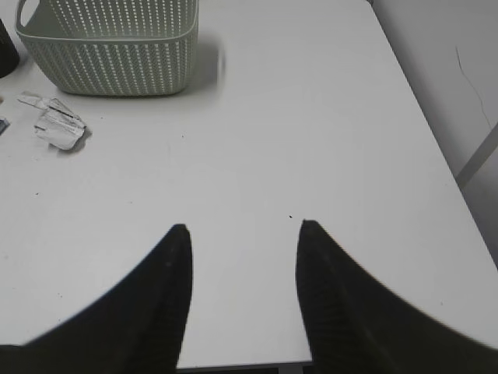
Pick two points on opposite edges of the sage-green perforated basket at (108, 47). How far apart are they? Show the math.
Actual size ≈ 18.7 cm
Edge pixels: (26, 48), (194, 48)
Size in pixels = 194 - 26 = 168 px
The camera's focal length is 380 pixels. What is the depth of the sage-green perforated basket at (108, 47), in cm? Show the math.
Distance = focal length * actual size / size in pixels = 380 * 18.7 / 168 = 42.3 cm
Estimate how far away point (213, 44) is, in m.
0.577
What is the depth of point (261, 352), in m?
0.312
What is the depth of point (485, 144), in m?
0.438
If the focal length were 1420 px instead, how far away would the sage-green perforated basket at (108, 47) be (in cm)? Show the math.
Distance = focal length * actual size / size in pixels = 1420 * 18.7 / 168 = 158.1 cm
